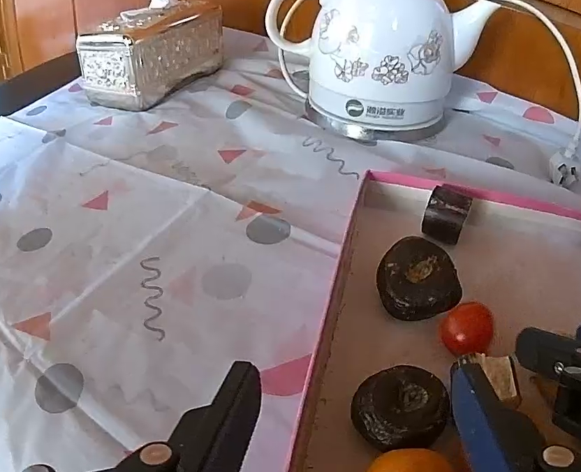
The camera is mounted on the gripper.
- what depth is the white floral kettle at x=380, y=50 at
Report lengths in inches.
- ~13.9in
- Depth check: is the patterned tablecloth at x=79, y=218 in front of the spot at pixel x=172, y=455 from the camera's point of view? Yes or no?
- No
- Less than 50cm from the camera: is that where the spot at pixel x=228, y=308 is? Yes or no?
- Yes
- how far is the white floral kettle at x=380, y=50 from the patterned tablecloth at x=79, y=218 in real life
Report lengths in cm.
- ~28.9cm
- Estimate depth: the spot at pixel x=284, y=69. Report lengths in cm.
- ~47.6cm
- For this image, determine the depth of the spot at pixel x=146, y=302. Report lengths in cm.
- ~24.3cm
